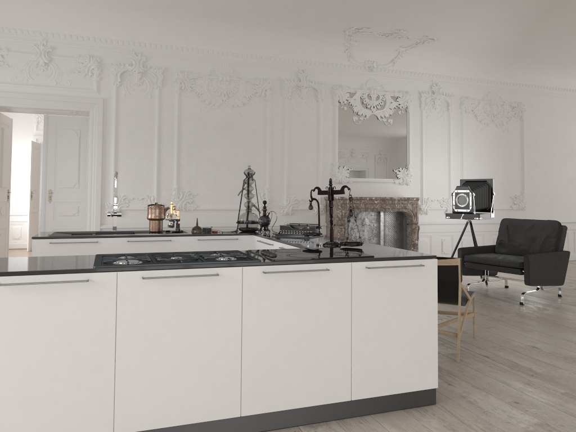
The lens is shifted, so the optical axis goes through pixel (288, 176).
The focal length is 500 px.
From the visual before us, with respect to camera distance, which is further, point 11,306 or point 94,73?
point 94,73

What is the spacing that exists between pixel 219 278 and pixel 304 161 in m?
5.62

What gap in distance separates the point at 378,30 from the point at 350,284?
578 cm

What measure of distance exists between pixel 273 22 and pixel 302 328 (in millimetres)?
5646

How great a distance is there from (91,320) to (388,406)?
172cm

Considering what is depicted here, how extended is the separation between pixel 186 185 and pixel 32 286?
520cm

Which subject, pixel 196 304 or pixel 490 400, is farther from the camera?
pixel 490 400

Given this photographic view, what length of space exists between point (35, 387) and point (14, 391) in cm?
8

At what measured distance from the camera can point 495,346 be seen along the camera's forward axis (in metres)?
4.15

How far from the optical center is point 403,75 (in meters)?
8.76

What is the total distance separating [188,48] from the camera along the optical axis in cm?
749

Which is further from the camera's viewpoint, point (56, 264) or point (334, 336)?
point (334, 336)

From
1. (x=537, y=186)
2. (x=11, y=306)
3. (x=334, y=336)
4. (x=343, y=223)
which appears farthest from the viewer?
(x=537, y=186)

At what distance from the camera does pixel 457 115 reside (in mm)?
9146

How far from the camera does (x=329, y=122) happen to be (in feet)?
27.1

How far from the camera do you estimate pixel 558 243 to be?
6255 millimetres

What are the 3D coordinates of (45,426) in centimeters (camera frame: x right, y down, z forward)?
(-110, 113, 225)

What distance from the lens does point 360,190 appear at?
8.41 m

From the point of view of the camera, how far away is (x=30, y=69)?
22.2ft

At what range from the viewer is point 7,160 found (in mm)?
7483

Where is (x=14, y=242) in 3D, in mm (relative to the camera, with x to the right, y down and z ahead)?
(-6180, 1502, 11230)

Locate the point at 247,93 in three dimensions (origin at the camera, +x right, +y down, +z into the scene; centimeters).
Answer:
(-64, -130, 778)

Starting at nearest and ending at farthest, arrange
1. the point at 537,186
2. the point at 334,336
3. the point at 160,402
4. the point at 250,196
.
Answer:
the point at 160,402, the point at 334,336, the point at 250,196, the point at 537,186
